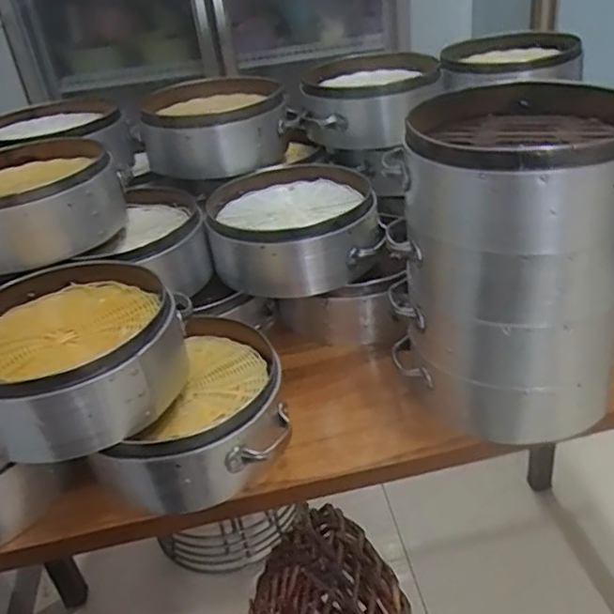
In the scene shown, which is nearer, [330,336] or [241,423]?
[241,423]

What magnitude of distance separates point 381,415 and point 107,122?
0.491 meters

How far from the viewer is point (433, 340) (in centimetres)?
56.3

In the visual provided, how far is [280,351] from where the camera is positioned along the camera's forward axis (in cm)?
69.8

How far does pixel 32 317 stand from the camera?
1.826ft

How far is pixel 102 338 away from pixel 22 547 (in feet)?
0.600

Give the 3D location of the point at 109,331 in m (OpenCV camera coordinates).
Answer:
(-0.168, 0.021, 0.534)

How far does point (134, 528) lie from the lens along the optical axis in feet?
1.733

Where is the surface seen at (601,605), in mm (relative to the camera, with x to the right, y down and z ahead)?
(535, 542, 1142)

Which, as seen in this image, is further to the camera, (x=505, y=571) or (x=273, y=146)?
(x=505, y=571)

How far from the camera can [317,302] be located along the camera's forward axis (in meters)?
0.673

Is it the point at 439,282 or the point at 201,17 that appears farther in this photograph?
the point at 201,17

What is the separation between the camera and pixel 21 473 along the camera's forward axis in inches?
20.20

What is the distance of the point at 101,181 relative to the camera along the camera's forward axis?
621mm

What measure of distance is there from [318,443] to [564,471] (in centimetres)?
96.9

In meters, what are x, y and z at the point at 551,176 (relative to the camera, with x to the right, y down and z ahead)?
(0.169, -0.090, 0.435)

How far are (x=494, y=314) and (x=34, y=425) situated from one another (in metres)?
0.369

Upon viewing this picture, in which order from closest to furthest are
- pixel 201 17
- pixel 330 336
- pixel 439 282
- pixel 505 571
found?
pixel 439 282
pixel 330 336
pixel 505 571
pixel 201 17

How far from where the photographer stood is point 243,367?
23.70 inches

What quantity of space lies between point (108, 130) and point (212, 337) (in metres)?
0.305

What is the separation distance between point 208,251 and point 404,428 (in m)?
0.277

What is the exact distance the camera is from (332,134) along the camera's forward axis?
0.828m

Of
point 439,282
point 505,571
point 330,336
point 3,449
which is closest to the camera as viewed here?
point 3,449
